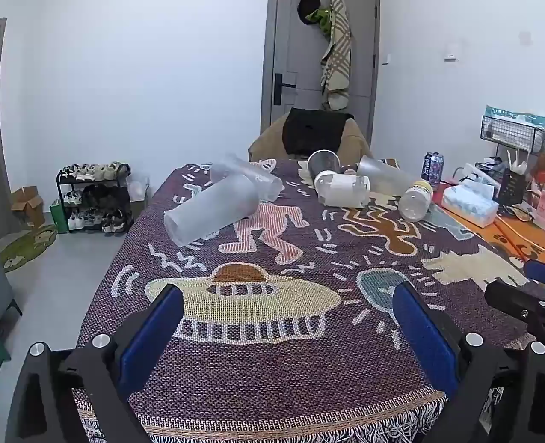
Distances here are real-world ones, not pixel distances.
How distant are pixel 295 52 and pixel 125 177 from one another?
156.1 cm

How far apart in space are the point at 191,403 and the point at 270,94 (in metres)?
1.898

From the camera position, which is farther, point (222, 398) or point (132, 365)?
point (222, 398)

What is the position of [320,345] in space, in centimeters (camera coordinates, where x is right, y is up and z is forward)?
(4.6, -12.5, 24.1)

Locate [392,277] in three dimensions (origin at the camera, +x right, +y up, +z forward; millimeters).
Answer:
(167, -80, 335)

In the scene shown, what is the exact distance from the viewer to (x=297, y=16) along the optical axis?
147.7 cm

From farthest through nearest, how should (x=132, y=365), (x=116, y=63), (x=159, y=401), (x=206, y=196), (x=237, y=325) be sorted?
(x=116, y=63)
(x=206, y=196)
(x=237, y=325)
(x=159, y=401)
(x=132, y=365)

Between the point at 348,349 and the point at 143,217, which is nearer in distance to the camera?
the point at 348,349

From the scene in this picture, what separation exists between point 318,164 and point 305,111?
0.695 meters

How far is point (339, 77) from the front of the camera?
5.228ft

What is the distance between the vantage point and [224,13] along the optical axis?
141.3 cm

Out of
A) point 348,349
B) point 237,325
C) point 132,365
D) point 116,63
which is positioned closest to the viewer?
point 132,365

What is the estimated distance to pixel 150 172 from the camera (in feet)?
6.162

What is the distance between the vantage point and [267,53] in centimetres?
159.7

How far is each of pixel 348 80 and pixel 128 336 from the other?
1948 millimetres

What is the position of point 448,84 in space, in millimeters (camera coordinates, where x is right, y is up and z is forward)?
(933, 728, 1025)

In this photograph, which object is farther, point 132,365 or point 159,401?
point 159,401

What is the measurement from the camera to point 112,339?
2.64 inches

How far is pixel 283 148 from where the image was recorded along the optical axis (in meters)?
1.236

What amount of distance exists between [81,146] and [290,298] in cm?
219.5

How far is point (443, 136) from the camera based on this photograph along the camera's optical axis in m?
1.157

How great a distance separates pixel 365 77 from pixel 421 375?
2095 millimetres

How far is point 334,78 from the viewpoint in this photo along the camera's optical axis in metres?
1.598
